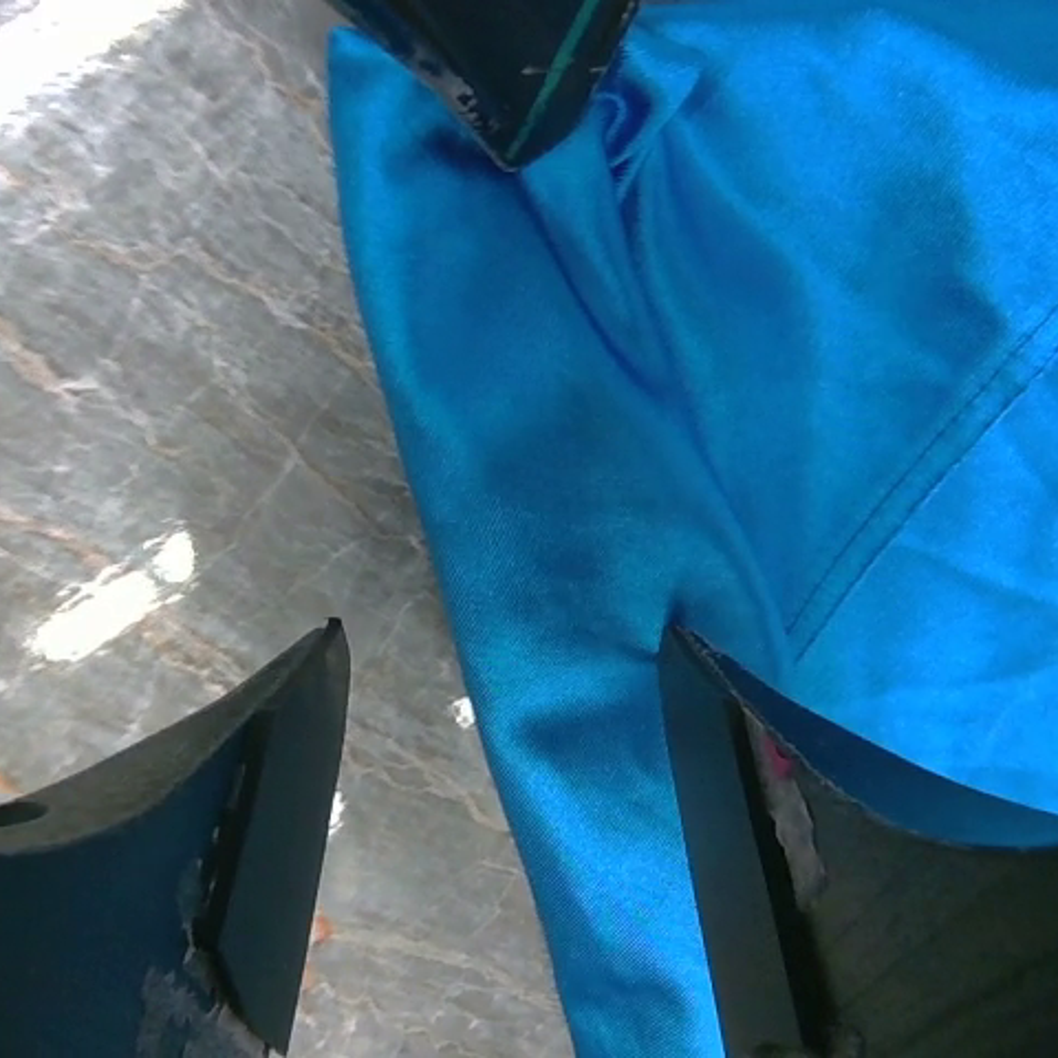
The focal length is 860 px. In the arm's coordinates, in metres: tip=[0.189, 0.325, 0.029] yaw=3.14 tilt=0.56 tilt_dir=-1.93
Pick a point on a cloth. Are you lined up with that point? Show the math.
Cloth: pixel (818, 369)
Where the gripper would land: (495, 634)
Offset right in the picture ≈ 0.059 m
Offset up in the picture ≈ 0.045 m
Picture right, in the arm's axes = (cos(yaw), sin(yaw)) = (cos(3.14), sin(3.14)) = (-1.000, 0.002)
Picture up, in the arm's axes = (-sin(yaw), cos(yaw)) = (-0.002, -1.000)
Move = offset right * picture right + offset up * picture up = 0.059 * (-1.000, 0.002) + 0.045 * (-0.002, -1.000) = (-0.059, -0.045) m
Target = tip + move = (0.189, 0.325) + (-0.059, -0.045) = (0.130, 0.280) m
Length of the move = sqrt((-0.059)^2 + (-0.045)^2) = 0.074 m
Lined up (within 0.02 m)? 0.074 >= 0.02, so no
